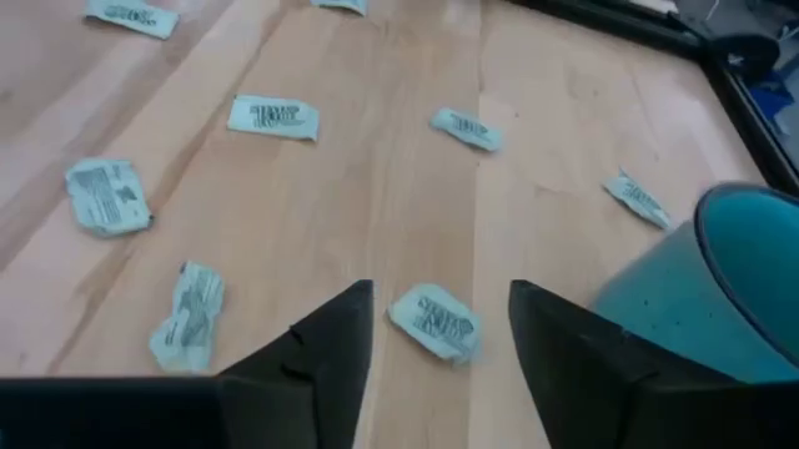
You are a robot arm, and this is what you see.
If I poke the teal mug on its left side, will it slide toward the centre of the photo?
No.
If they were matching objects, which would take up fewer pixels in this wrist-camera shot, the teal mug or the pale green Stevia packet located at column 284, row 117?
The pale green Stevia packet.
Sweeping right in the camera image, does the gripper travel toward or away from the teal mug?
Toward.
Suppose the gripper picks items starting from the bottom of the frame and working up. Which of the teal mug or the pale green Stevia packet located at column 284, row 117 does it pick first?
The teal mug.
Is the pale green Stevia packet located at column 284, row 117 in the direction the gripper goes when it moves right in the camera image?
No.
